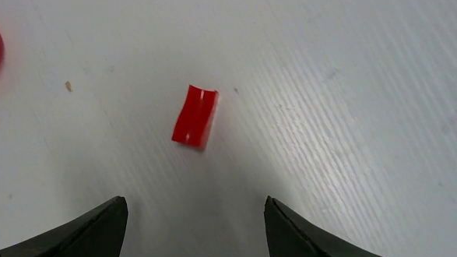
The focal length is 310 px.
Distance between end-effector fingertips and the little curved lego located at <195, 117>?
4.7 cm
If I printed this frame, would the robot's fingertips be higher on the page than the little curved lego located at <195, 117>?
no
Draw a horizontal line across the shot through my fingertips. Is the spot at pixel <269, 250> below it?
yes
